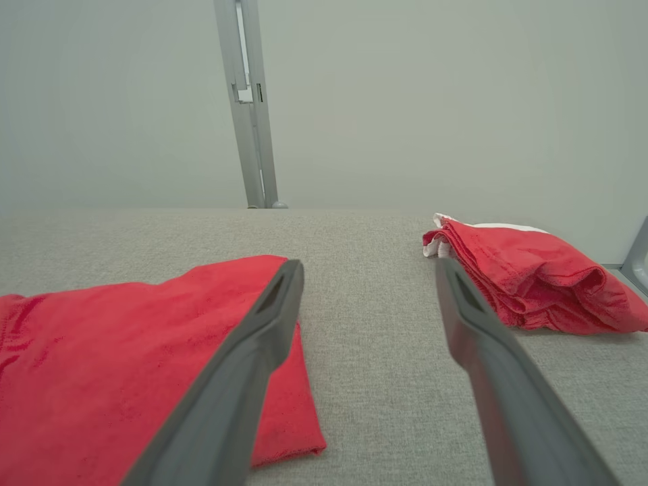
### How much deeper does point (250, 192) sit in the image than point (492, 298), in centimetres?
47.3

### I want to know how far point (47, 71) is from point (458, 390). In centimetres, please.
82.5

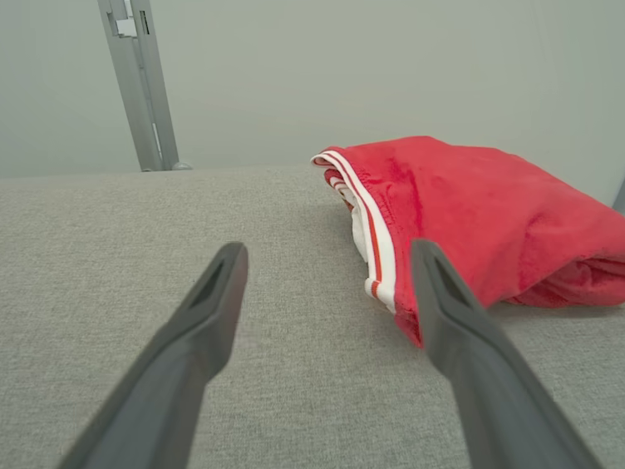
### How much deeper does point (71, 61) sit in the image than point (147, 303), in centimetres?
33.1

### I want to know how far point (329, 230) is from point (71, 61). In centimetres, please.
52.2

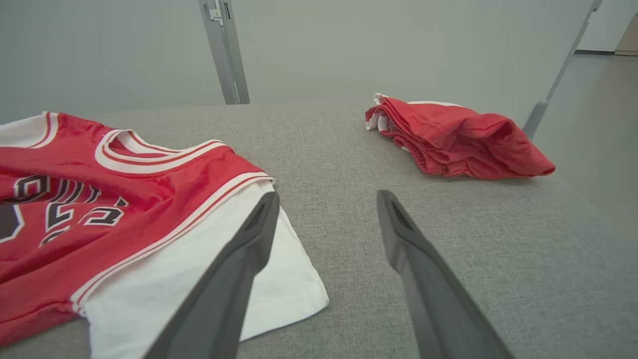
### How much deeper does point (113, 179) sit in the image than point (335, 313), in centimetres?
5.4

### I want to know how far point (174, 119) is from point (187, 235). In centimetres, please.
24.8

